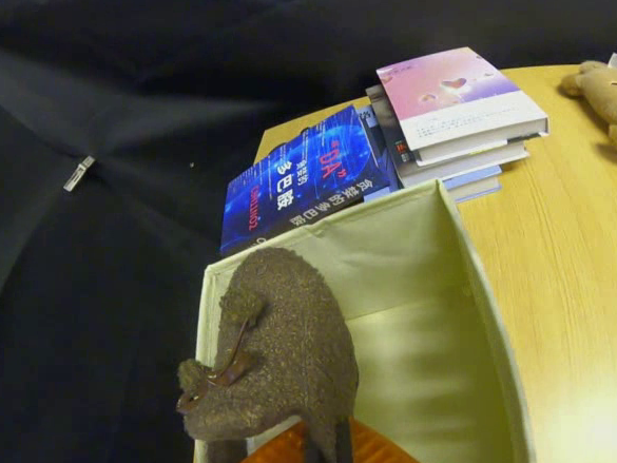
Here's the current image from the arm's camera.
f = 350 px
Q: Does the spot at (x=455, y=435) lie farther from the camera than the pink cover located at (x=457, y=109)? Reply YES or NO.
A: NO
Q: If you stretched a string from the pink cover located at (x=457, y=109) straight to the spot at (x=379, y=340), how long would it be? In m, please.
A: Best guess: 0.306 m.
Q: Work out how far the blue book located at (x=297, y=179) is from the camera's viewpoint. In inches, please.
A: 18.3 in, roughly.
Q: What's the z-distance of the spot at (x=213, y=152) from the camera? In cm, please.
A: Depth: 87.2 cm.
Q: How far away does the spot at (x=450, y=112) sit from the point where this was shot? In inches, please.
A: Maybe 13.7 in.
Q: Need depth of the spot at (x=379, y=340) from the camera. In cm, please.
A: 33.2 cm, roughly.
